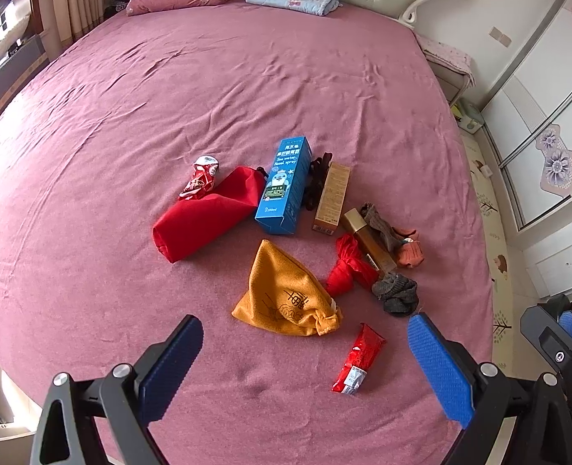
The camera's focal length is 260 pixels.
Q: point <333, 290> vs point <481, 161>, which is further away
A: point <481, 161>
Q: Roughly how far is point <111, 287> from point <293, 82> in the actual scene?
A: 621 millimetres
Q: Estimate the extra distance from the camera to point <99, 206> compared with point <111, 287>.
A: 52 millimetres
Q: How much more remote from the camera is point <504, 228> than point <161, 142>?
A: 754 millimetres
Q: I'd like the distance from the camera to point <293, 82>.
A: 596 millimetres
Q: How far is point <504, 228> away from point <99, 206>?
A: 1946 millimetres
